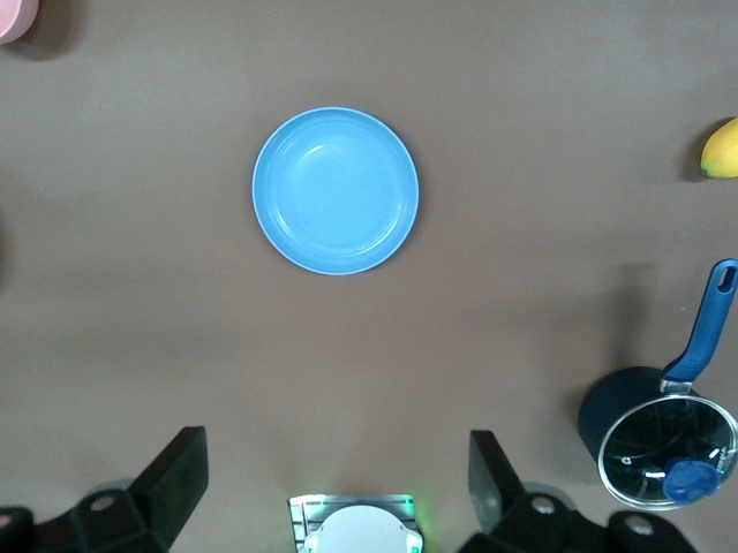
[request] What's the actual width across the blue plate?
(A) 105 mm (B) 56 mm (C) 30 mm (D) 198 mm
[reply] (D)
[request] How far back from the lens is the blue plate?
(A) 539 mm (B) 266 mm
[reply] (A)
